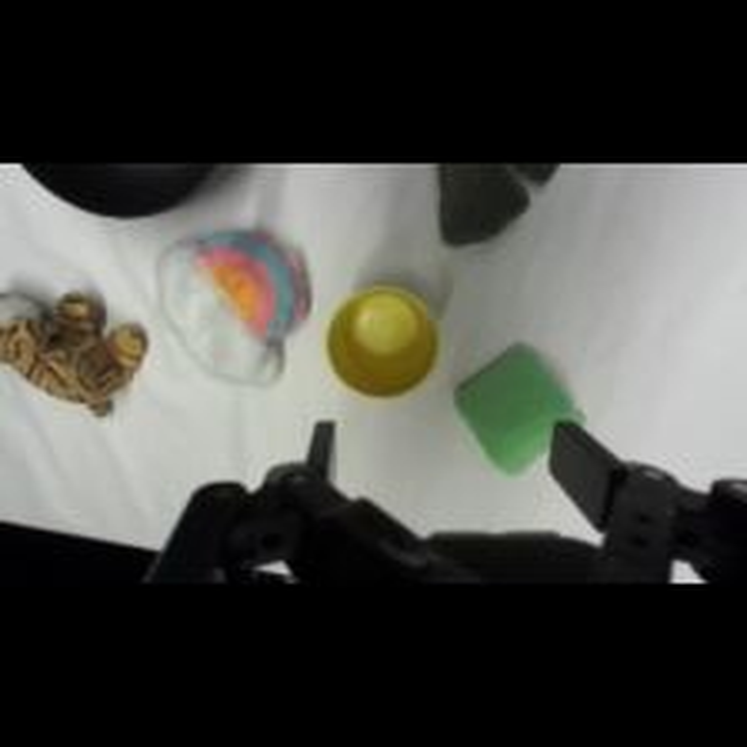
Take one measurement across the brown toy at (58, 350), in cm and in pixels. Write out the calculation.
True size ~ 8.0 cm
Endpoints: (36, 386), (89, 301)
Apparent size = sqrt((89 - 36)**2 + (386 - 301)**2) = 100 px
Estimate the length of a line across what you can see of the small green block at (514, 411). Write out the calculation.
True size ~ 7.6 cm
Endpoints: (480, 439), (553, 381)
Apparent size = sqrt((553 - 480)**2 + (439 - 381)**2) = 93 px
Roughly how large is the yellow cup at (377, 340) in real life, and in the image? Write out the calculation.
True size ~ 8.8 cm
Endpoints: (334, 319), (433, 368)
Apparent size = sqrt((433 - 334)**2 + (368 - 319)**2) = 110 px
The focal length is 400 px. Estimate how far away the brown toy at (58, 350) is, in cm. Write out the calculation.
Depth = focal length * true size / apparent size = 400 * 8.0 / 100 = 32.0 cm
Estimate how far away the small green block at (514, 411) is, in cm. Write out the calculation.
Depth = focal length * true size / apparent size = 400 * 7.6 / 93 = 32.7 cm
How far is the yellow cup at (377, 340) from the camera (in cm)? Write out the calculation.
Depth = focal length * true size / apparent size = 400 * 8.8 / 110 = 32.0 cm
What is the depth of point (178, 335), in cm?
31.0
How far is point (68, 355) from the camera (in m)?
0.306
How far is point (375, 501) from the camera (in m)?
0.408
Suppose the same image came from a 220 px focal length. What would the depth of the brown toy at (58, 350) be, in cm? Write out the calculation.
Depth = focal length * true size / apparent size = 220 * 8.0 / 100 = 17.6 cm
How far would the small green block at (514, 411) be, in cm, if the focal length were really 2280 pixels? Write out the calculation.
Depth = focal length * true size / apparent size = 2280 * 7.6 / 93 = 186.3 cm
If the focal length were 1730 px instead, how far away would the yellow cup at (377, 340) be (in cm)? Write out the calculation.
Depth = focal length * true size / apparent size = 1730 * 8.8 / 110 = 138.4 cm
